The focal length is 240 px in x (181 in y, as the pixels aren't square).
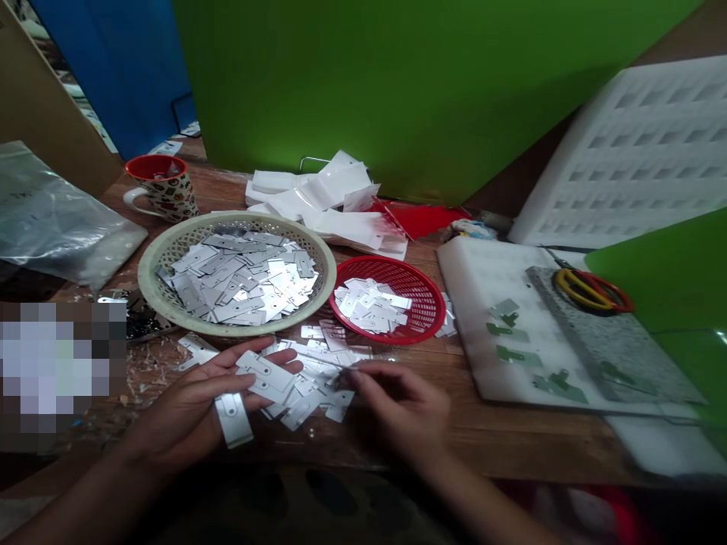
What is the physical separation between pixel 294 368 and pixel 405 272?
0.827 ft

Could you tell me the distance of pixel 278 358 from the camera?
239mm

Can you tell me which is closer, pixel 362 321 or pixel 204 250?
pixel 204 250

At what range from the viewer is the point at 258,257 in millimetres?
309

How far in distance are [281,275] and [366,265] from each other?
0.470ft

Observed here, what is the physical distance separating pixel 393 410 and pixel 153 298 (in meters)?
0.274

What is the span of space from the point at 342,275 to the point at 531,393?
0.290m

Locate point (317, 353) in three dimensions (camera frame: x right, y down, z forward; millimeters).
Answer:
(-61, 146, 319)

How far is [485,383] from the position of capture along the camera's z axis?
0.376 m

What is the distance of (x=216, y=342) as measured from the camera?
278mm

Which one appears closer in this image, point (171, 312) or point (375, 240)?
point (171, 312)

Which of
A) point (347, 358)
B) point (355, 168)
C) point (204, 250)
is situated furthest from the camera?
point (355, 168)

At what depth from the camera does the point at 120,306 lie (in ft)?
0.731

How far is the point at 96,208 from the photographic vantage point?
9.82 inches

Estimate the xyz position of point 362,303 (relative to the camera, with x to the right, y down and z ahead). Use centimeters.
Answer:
(-0.3, 6.3, 38.4)

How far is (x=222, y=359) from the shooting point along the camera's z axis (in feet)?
0.723

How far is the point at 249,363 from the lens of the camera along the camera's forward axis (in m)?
0.227

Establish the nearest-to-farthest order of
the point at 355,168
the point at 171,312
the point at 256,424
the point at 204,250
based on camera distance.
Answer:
the point at 171,312, the point at 256,424, the point at 204,250, the point at 355,168

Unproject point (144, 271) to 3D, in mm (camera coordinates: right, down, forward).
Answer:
(-239, -1, 214)

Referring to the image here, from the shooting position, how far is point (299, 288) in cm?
30.8

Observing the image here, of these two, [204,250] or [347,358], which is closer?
[204,250]

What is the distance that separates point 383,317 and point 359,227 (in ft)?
0.685

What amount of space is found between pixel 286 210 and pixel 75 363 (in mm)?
411
